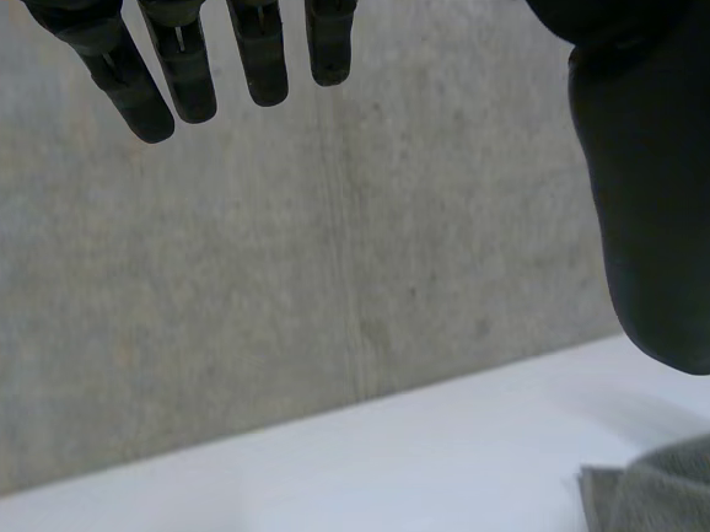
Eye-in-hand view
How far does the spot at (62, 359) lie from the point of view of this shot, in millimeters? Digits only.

597

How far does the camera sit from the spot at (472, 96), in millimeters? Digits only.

721

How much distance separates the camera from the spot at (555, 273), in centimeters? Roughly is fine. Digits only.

81

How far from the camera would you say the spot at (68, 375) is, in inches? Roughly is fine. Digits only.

24

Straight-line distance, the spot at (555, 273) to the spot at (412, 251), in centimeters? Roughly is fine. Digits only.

26

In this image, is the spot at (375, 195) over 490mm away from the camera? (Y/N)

Y

